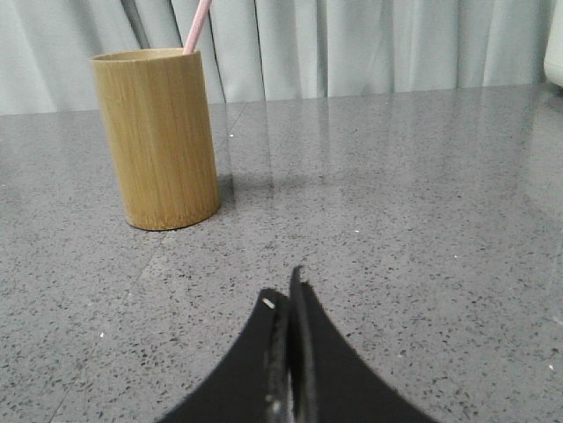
Q: If the left half of the photo were blacked out, could you still see the bamboo holder at pixel <158, 139>?
A: No
Q: After a horizontal flip of this frame, like a selfie preview, where would the bamboo holder at pixel <158, 139> appear: right or left?
A: Right
